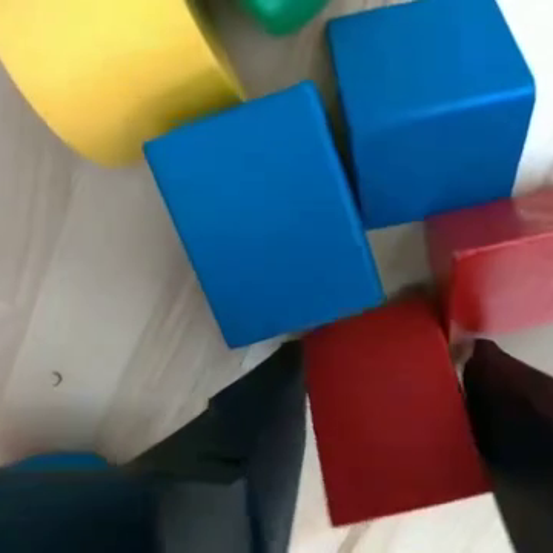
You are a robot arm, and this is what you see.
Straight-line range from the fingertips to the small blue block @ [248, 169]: 5.4 cm.
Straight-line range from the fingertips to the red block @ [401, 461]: 2.7 cm.
